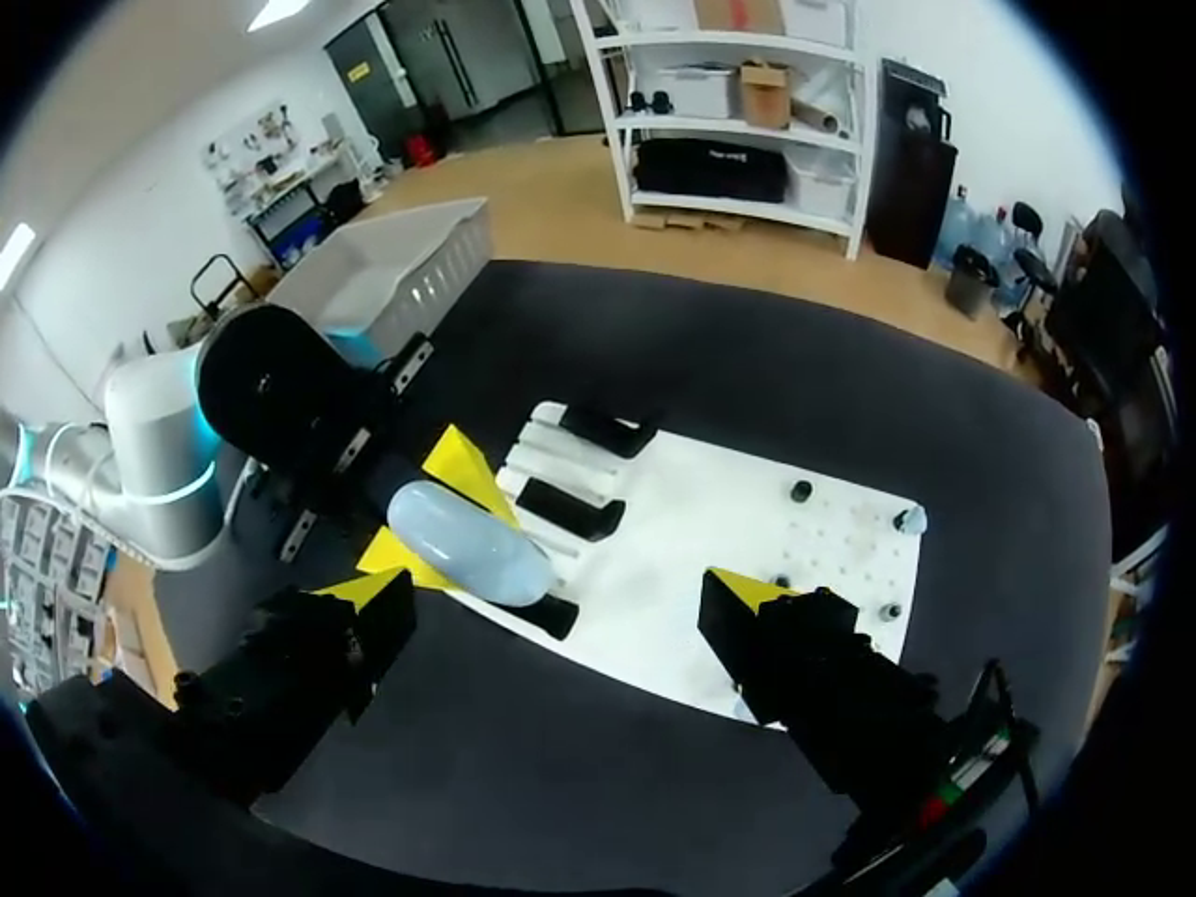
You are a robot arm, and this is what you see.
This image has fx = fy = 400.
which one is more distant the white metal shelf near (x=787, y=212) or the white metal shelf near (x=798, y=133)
the white metal shelf near (x=787, y=212)
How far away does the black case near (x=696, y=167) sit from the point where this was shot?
roughly 141.7 cm
